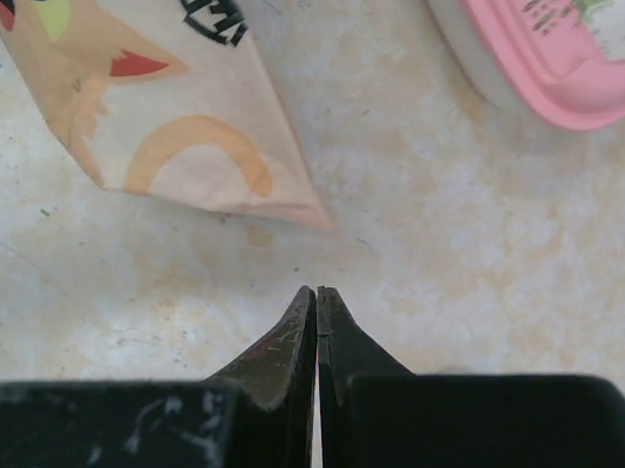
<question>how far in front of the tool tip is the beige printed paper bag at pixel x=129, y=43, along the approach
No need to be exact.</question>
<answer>9cm.</answer>
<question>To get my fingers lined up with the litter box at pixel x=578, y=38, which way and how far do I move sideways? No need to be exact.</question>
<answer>17cm right.</answer>
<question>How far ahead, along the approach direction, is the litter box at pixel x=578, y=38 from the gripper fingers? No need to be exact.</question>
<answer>21cm.</answer>
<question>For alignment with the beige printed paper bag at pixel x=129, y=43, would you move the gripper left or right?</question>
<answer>Left.</answer>
